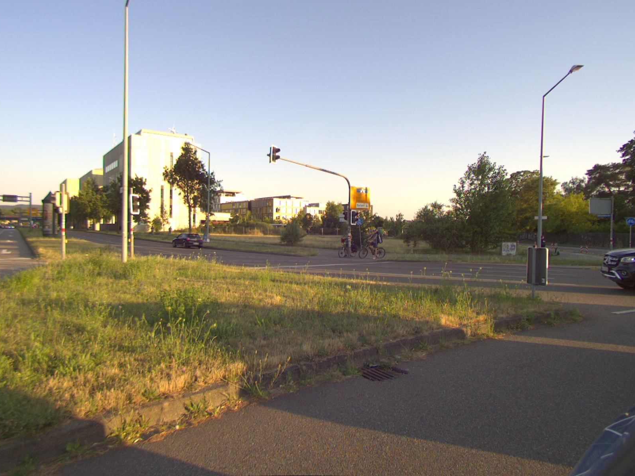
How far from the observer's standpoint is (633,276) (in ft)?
36.2

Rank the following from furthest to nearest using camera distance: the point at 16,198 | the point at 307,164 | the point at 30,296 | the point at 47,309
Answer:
the point at 16,198
the point at 307,164
the point at 30,296
the point at 47,309

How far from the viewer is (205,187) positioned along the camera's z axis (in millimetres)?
45271

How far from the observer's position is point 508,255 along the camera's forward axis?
87.4 feet

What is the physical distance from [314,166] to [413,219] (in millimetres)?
12205

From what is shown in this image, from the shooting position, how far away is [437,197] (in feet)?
105

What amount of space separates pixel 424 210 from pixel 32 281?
91.0 feet

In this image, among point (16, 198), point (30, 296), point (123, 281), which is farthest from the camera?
point (16, 198)

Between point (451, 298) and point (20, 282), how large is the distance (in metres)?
8.56

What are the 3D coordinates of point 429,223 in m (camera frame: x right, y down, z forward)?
(8.70, -1.08, 31.10)

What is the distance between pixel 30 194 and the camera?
2813 inches

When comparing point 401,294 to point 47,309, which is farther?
point 401,294

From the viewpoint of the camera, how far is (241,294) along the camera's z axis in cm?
797

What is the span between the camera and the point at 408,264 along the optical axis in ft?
66.0

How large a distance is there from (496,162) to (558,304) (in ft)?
86.8

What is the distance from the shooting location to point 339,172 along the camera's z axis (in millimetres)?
25715

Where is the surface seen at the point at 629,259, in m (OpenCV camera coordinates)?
(8.45, 0.56, 11.06)

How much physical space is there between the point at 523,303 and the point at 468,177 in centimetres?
2649

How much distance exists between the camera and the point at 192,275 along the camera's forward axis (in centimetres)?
1078

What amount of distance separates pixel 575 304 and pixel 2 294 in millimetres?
11584

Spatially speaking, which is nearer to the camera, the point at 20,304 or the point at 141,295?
the point at 20,304

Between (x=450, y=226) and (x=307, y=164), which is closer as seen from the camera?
(x=307, y=164)

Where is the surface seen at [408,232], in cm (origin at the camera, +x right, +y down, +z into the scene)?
(755, -44, 3316)
